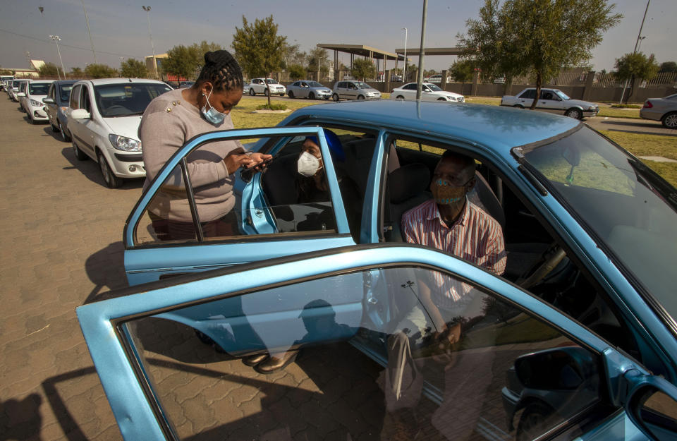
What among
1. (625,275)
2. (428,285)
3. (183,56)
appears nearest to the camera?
(428,285)

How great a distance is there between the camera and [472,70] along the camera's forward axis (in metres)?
15.3

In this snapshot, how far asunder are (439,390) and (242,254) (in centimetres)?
118

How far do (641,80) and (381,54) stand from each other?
31.2 metres

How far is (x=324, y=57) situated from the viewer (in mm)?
59562

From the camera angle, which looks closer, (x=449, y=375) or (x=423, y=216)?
(x=449, y=375)

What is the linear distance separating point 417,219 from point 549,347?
1.07m

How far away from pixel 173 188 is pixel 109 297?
1.25m

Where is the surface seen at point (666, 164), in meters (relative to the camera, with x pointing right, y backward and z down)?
(7.06, -7.38, -1.20)

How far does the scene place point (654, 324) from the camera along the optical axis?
1.23 meters

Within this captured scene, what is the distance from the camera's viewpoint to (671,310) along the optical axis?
50.3 inches

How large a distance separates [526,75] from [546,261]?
1502cm

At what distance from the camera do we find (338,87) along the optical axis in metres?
26.9

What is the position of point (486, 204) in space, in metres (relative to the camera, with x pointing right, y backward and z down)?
(1.12, -2.58, -0.12)

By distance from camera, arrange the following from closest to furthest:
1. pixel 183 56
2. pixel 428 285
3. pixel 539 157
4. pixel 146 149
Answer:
pixel 428 285 < pixel 539 157 < pixel 146 149 < pixel 183 56

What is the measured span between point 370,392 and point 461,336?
36 cm

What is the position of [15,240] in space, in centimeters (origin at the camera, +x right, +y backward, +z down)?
(-421, -446, 27)

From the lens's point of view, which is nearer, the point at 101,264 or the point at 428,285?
the point at 428,285

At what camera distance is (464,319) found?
3.73 feet

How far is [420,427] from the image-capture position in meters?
1.03

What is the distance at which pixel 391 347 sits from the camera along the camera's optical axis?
1.14 m

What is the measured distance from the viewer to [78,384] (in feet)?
7.77

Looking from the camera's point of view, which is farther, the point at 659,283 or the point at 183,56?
the point at 183,56
